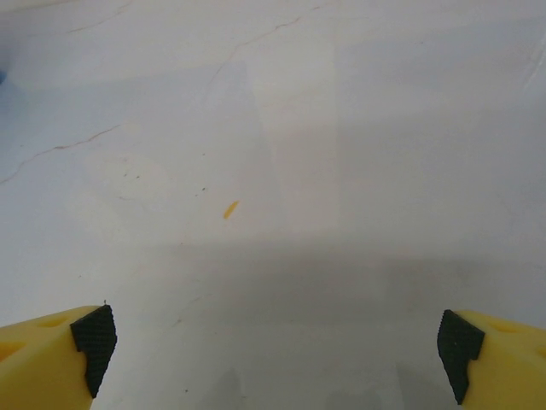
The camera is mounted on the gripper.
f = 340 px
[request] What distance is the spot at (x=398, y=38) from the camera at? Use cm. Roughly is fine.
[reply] That's 23 centimeters.
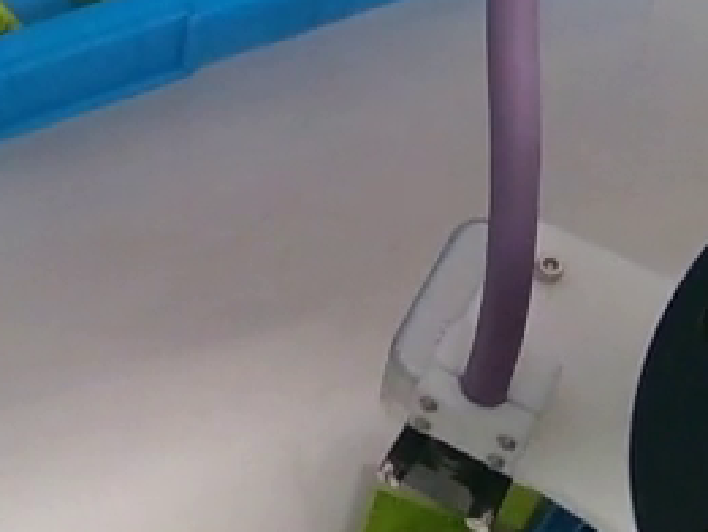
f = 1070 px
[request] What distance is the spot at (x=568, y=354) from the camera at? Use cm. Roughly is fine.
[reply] That's 20 centimeters.
